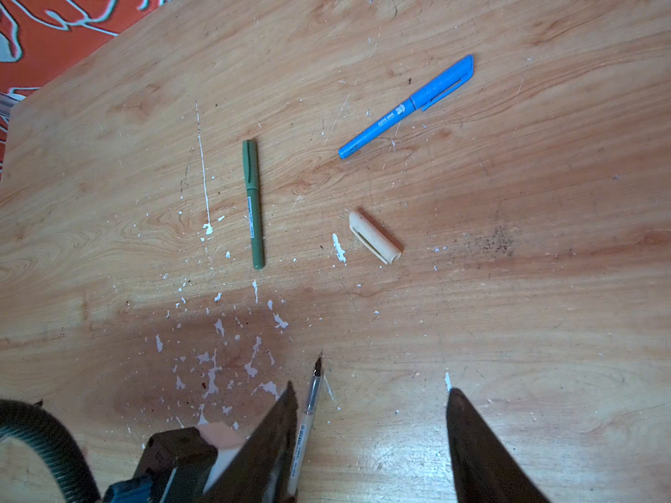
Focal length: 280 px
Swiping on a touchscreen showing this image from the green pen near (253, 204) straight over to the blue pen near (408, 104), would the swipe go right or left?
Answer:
Right
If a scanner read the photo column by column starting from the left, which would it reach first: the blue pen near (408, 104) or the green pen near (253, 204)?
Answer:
The green pen
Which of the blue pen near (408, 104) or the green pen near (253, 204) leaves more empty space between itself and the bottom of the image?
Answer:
The blue pen
